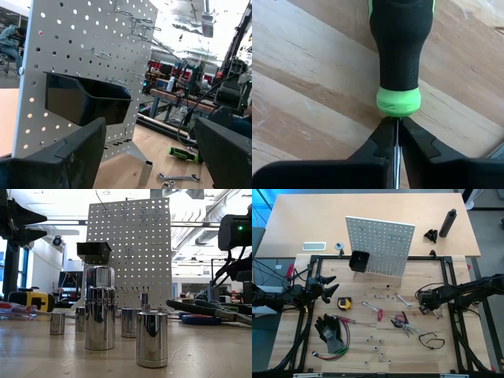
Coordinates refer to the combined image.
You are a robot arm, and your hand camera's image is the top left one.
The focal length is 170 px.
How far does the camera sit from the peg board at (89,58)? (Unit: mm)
approximately 340 mm
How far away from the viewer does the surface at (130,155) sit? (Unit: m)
approximately 0.518 m
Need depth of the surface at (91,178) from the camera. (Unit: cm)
approximately 8.4 cm
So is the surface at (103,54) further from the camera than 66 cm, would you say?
no
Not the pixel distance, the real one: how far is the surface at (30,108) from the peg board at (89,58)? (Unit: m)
approximately 0.139 m
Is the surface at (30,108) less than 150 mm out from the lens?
no
